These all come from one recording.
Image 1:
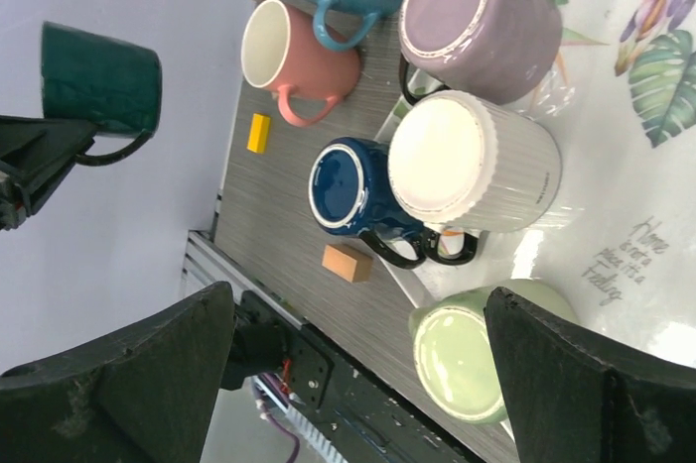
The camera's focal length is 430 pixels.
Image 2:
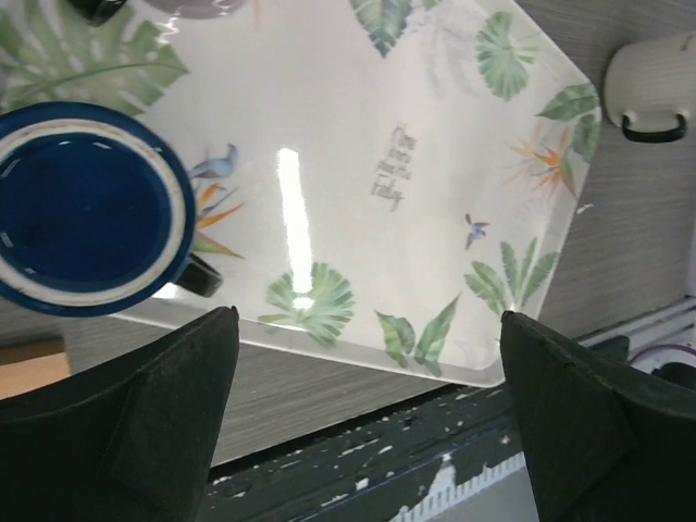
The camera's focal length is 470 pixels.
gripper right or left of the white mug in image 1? left
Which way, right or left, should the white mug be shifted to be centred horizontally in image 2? left
